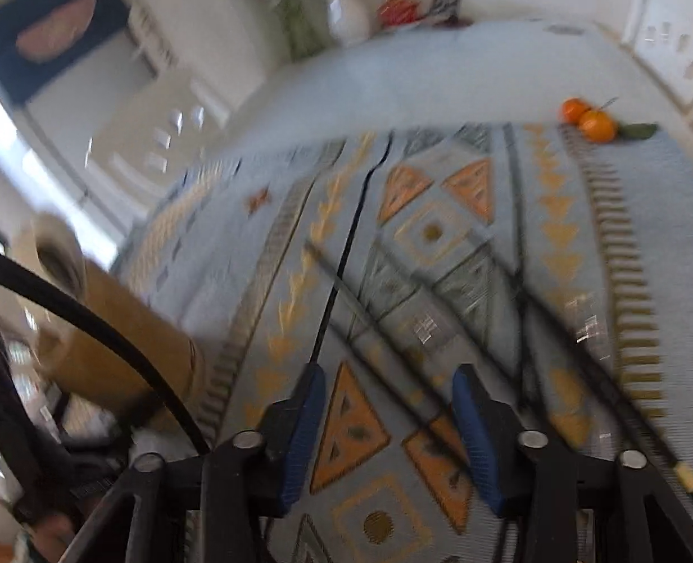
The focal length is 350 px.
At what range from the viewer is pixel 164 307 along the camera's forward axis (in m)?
0.326

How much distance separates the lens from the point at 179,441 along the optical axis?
22.8cm

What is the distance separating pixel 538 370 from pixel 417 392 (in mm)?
70

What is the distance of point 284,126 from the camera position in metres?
0.504

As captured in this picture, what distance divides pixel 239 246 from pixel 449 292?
0.691 feet

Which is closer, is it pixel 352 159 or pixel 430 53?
pixel 352 159

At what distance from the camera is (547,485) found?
0.054 meters

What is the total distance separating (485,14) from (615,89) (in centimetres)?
50.3

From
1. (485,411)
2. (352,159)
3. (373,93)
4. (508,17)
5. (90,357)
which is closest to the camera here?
(485,411)

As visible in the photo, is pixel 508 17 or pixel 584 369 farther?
pixel 508 17

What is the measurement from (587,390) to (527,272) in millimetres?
86

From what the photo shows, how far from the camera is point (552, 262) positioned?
19.7 centimetres

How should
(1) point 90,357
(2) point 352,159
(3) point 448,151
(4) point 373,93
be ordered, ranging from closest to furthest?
(1) point 90,357 → (3) point 448,151 → (2) point 352,159 → (4) point 373,93

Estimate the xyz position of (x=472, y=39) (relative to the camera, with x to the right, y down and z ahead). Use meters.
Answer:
(0.228, -0.470, 0.513)

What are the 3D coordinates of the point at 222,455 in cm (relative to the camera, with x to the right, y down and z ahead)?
(-3.1, 4.1, 7.1)

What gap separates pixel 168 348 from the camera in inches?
9.02

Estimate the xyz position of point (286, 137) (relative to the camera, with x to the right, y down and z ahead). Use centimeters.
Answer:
(-9.1, -20.8, 46.9)

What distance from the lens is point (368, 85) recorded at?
495 mm

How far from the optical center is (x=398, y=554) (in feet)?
0.452

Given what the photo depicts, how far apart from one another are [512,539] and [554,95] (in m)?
0.446

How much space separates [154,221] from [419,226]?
0.403 metres

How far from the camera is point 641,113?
25.3 cm

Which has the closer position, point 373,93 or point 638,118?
point 638,118
